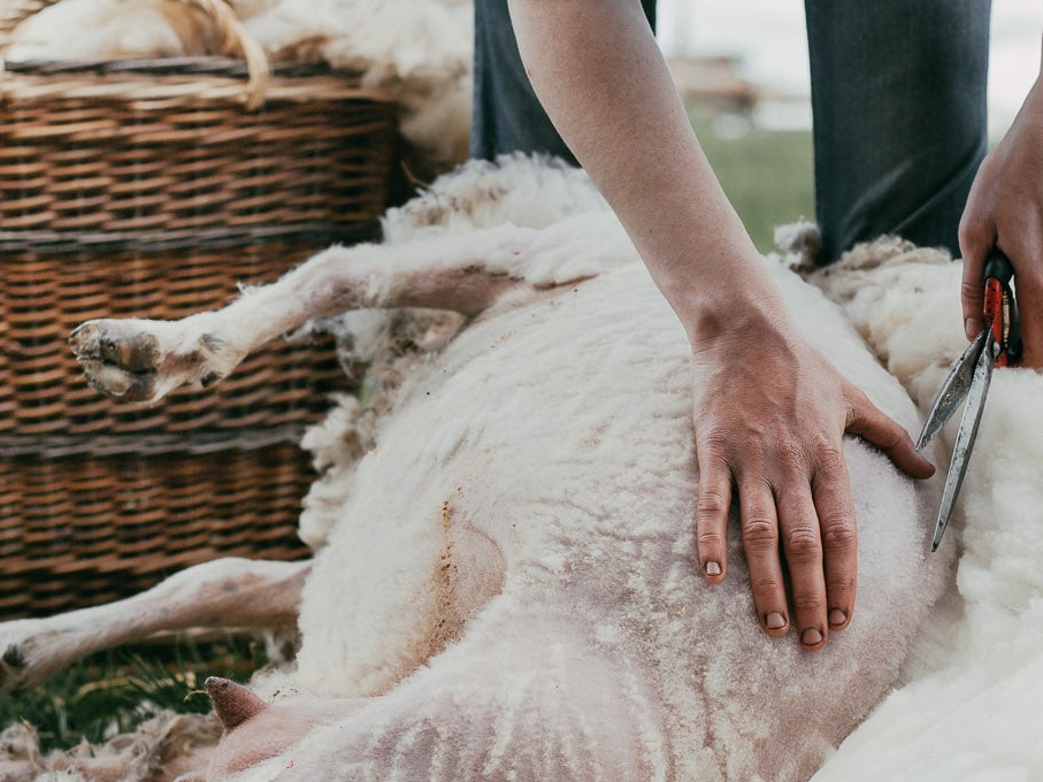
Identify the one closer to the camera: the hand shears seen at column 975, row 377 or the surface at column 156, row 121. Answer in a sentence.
In the depth comparison of the hand shears seen at column 975, row 377 and the surface at column 156, row 121, the closer one is the hand shears seen at column 975, row 377.

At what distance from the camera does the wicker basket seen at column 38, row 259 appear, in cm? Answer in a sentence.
The distance from the camera to the wicker basket seen at column 38, row 259 is 150.5cm.

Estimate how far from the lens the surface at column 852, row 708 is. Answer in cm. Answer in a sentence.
The surface at column 852, row 708 appears at a camera distance of 99.0cm.

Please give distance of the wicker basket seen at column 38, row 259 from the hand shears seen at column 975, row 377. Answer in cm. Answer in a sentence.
As the crow flies, the wicker basket seen at column 38, row 259 to the hand shears seen at column 975, row 377 is 75.4cm.

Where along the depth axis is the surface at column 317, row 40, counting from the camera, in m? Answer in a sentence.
Measured from the camera, the surface at column 317, row 40 is 1.534m away.

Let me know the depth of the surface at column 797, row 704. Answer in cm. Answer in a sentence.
From the viewpoint of this photo, the surface at column 797, row 704 is 97.3cm away.

